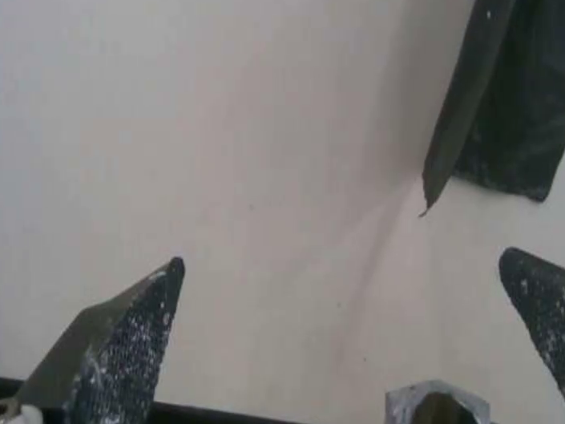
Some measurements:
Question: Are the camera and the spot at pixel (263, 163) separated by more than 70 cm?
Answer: no

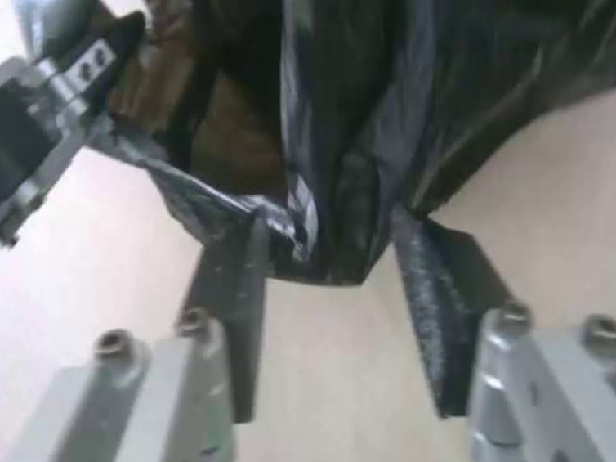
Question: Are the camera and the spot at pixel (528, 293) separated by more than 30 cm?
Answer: yes

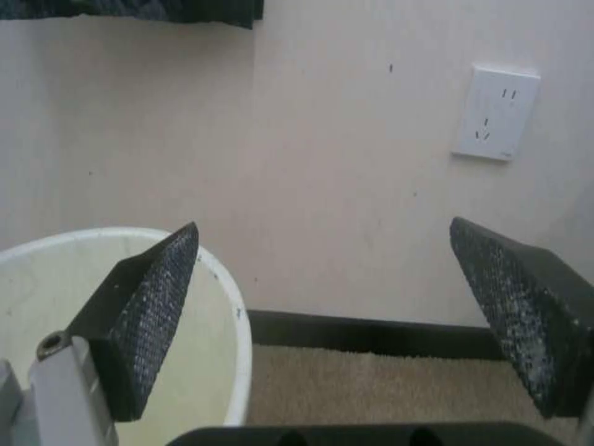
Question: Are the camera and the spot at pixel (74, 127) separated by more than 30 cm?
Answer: yes

